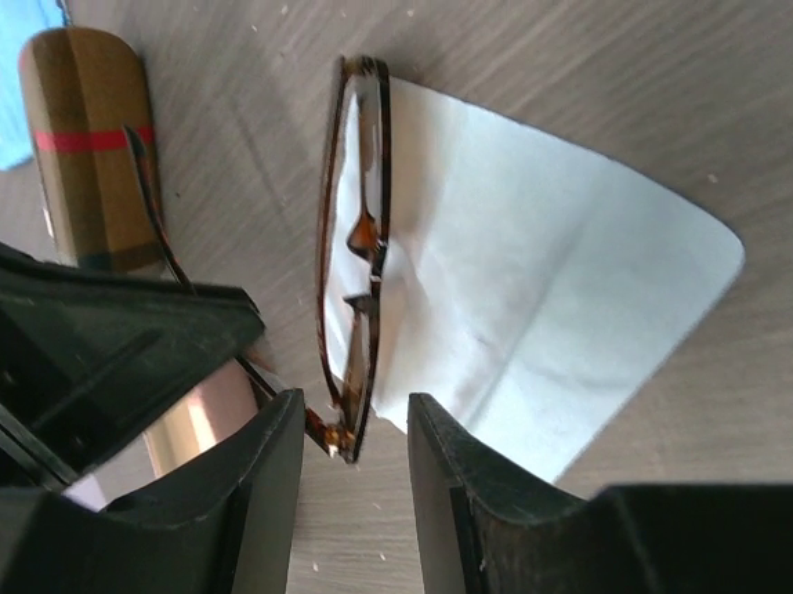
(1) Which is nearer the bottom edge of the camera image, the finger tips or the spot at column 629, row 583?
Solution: the spot at column 629, row 583
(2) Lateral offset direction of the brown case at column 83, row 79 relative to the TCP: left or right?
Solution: left
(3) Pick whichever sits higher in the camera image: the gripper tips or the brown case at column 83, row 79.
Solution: the brown case at column 83, row 79
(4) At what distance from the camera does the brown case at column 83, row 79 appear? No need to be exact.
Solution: 274 millimeters
